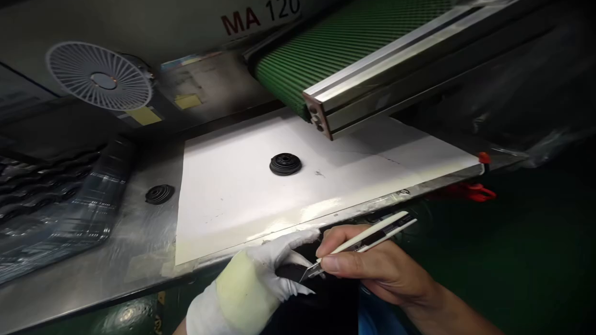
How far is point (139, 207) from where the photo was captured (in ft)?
1.001

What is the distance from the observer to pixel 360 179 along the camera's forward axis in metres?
0.303

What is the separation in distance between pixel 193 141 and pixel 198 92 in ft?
0.672

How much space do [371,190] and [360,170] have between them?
54mm

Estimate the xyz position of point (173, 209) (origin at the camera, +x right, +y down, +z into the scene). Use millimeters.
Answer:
(-272, 122, 292)

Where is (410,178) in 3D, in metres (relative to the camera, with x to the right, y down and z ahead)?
(0.190, 0.024, 0.299)

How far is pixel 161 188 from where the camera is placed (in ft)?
1.025

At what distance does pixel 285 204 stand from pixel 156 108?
573 mm

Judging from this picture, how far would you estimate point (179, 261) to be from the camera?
23.0 cm

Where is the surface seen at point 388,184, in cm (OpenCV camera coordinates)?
(15.3, 3.9, 29.3)

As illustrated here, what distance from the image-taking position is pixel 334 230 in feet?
0.605

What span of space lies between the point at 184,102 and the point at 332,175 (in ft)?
1.761

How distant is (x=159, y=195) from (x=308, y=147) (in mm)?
381

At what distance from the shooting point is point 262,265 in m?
0.150

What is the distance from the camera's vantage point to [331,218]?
262 millimetres

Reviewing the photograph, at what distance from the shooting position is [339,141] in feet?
1.213

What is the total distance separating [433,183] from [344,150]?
0.158 metres

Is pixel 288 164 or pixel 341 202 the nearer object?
pixel 341 202

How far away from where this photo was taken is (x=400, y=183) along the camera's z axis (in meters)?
0.294
